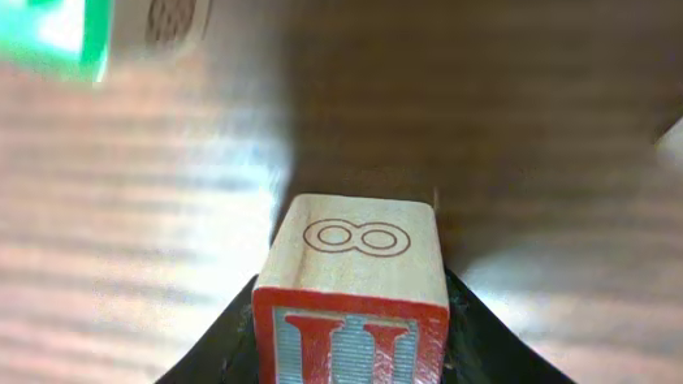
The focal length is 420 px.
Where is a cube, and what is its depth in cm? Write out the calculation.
Location: (349, 293)
Edges: (254, 288), (445, 288)
Apparent size = 445 − 254 = 191 px
Actual size ≈ 3.1 cm
Distance = focal length × actual size ÷ apparent size = 420 × 3.1 ÷ 191 = 6.8 cm
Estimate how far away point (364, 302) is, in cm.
6.5
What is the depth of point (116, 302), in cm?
11.1
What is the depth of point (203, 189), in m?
0.094
